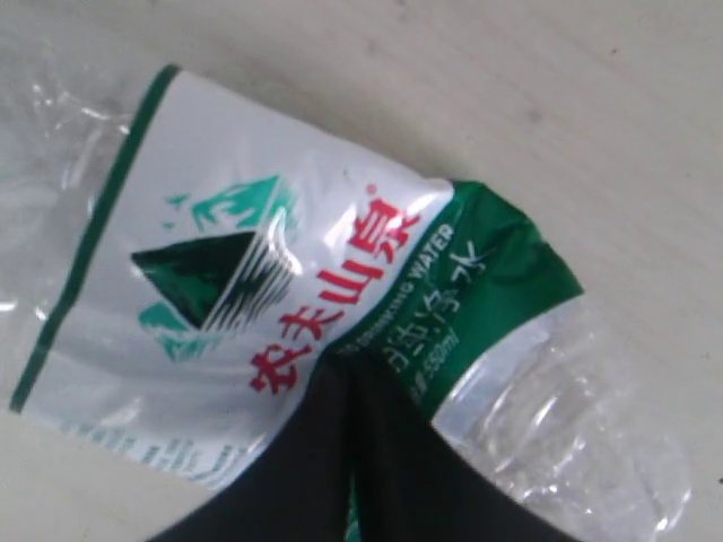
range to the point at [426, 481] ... 7.2 cm.
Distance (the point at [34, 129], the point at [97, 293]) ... 3.2 cm.
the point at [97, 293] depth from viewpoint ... 9.7 cm.
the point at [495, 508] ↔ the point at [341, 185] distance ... 5.3 cm.
